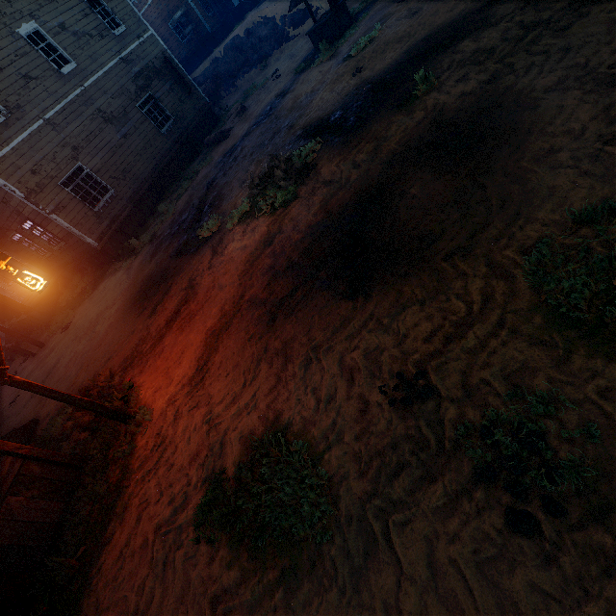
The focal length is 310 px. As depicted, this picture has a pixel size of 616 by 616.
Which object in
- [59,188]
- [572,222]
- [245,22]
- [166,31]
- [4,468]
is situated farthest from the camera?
[166,31]

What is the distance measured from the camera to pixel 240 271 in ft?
21.6

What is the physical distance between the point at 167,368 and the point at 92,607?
343 centimetres

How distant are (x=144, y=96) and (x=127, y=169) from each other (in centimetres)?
434

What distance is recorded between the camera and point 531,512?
2.13m

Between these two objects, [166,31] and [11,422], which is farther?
[166,31]

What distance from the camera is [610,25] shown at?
420cm

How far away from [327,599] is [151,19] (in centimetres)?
3738

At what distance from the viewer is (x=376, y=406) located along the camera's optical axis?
3.18m

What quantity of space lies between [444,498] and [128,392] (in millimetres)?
6364

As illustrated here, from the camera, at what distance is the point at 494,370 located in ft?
8.97

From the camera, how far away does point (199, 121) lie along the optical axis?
18344 millimetres

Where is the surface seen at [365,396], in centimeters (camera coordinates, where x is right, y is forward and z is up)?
(62, 333, -95)

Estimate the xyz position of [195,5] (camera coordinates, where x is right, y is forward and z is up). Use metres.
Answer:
(-9.07, 24.91, 24.48)

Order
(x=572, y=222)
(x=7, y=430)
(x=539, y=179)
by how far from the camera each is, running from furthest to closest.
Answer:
(x=7, y=430)
(x=539, y=179)
(x=572, y=222)

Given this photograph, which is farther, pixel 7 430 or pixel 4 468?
pixel 7 430

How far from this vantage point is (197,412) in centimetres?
482

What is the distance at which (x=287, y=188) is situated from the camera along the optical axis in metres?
7.50

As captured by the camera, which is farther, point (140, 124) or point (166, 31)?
point (166, 31)

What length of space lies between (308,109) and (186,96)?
12.0 metres

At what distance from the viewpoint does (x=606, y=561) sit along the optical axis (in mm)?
1845

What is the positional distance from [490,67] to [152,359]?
846 centimetres

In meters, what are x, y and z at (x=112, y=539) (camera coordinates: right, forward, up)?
(-2.80, 4.40, -3.31)
